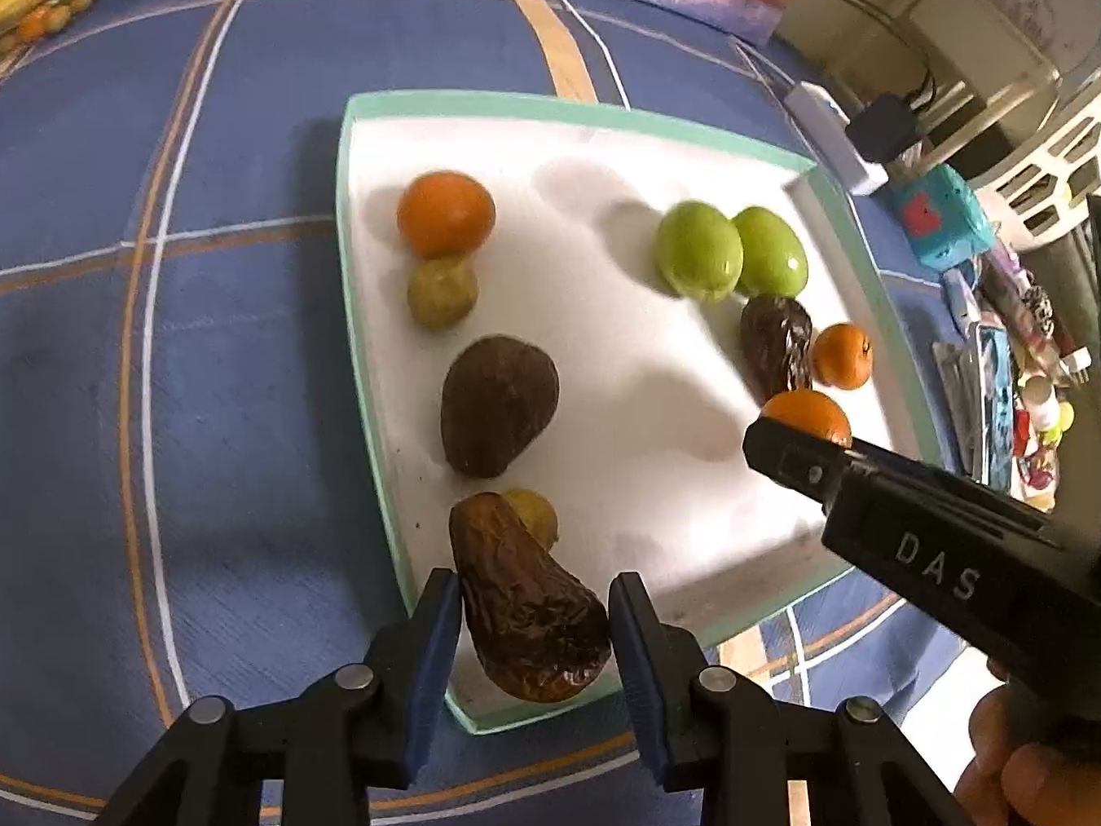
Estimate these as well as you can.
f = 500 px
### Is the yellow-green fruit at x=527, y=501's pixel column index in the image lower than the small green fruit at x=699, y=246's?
yes

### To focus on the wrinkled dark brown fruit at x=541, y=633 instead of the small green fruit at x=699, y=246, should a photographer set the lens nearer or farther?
nearer

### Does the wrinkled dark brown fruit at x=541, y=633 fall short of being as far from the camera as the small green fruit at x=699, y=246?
yes

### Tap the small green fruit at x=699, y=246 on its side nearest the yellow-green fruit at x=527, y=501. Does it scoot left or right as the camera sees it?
right

